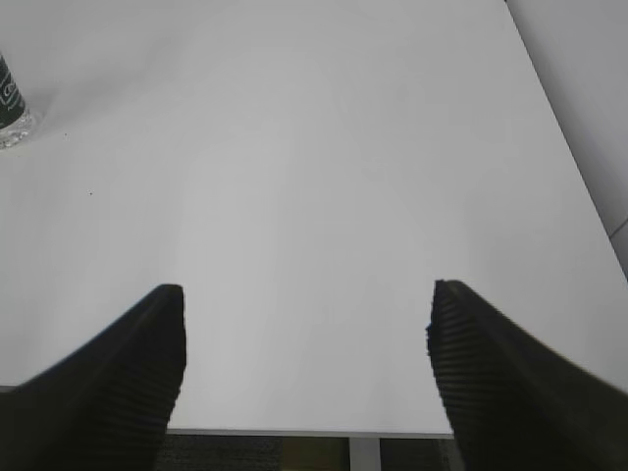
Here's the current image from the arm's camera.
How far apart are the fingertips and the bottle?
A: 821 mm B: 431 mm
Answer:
B
